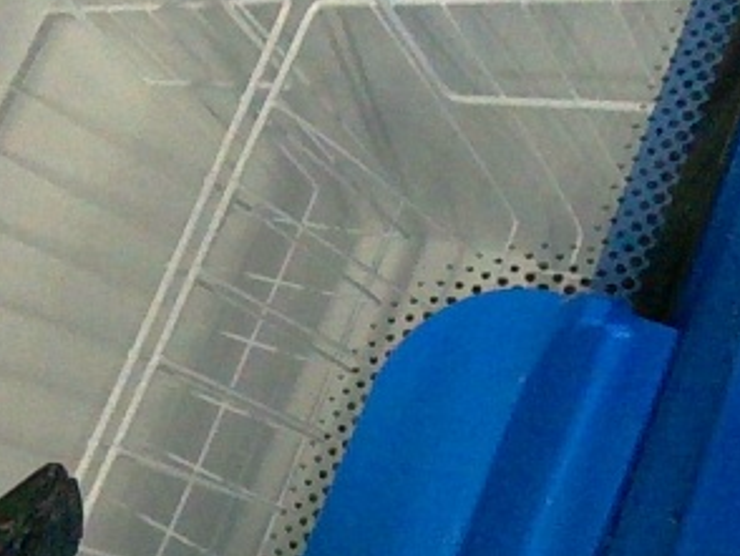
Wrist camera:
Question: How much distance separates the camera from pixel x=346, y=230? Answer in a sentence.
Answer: The camera is 24.7 inches from pixel x=346, y=230.

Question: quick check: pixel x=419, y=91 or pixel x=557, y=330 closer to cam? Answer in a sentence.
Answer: It's pixel x=557, y=330.

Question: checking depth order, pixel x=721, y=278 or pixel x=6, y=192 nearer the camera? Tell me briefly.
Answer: Should be pixel x=721, y=278.

